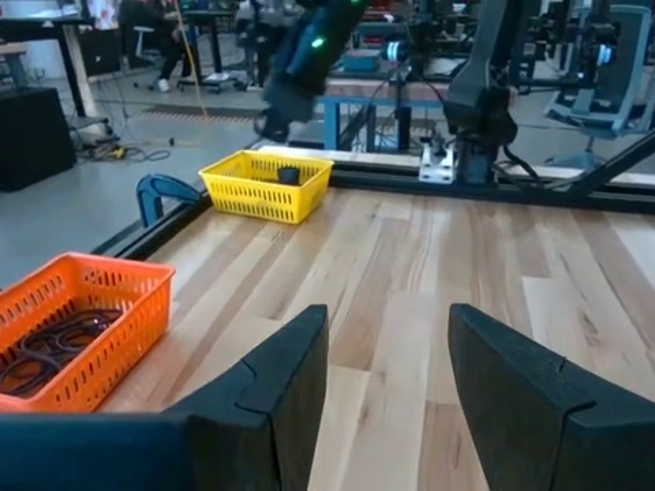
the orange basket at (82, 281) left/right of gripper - Left
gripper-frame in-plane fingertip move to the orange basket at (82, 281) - Left 25.1 centimeters, down 10.4 centimeters
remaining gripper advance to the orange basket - 25.8 centimeters
